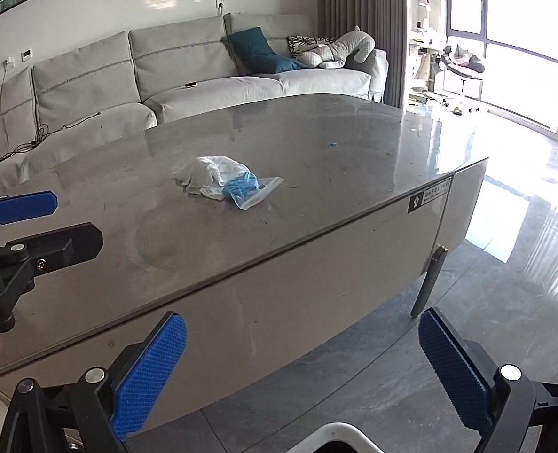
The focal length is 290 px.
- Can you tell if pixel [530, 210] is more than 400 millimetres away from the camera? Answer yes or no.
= Yes.
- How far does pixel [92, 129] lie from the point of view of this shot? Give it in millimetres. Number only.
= 1085
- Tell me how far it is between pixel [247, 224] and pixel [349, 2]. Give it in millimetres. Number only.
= 2570
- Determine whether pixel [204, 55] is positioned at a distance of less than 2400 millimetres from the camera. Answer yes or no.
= Yes.
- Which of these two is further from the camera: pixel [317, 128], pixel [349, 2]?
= pixel [349, 2]
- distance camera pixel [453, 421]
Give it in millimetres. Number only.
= 402
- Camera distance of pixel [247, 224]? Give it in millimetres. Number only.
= 312
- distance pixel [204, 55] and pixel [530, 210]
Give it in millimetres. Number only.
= 2177
